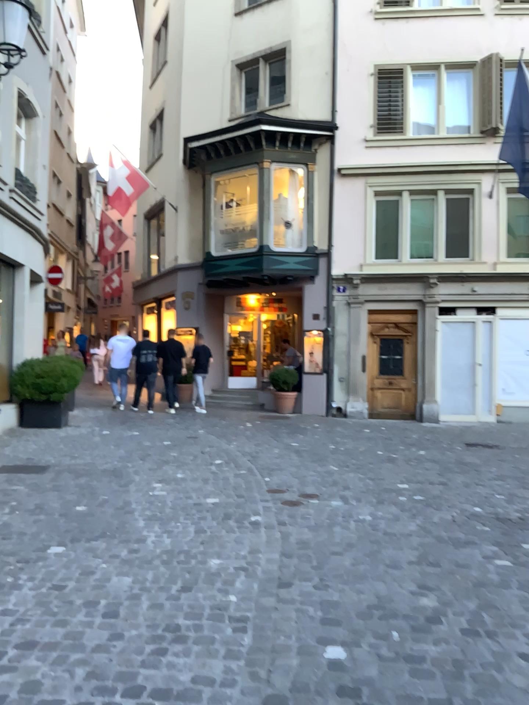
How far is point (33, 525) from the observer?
14.2 feet

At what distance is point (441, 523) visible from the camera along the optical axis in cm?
461

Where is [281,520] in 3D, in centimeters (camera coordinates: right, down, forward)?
(14, 139, 471)

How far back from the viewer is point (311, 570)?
360 centimetres

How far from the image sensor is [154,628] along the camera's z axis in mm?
2766

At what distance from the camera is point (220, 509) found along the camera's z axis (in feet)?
16.4

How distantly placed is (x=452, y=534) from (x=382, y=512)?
0.73 meters

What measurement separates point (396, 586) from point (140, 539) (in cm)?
176

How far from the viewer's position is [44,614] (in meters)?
2.90

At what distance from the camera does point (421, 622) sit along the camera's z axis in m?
2.87

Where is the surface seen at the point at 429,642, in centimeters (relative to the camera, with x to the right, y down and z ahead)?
(75, 134, 267)

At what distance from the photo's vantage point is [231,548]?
3994mm

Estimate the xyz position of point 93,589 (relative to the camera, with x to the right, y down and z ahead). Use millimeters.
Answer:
(-913, 1316, 3199)

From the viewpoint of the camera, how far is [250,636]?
2717 millimetres
